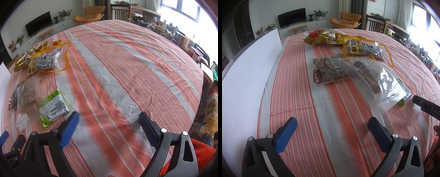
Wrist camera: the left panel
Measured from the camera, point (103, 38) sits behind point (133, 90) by 124 mm.
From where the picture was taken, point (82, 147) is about 94 mm away.
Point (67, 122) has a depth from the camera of 86 mm.
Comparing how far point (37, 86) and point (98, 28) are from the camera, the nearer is point (37, 86).
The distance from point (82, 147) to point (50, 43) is 456 mm.
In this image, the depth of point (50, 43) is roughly 301 mm.
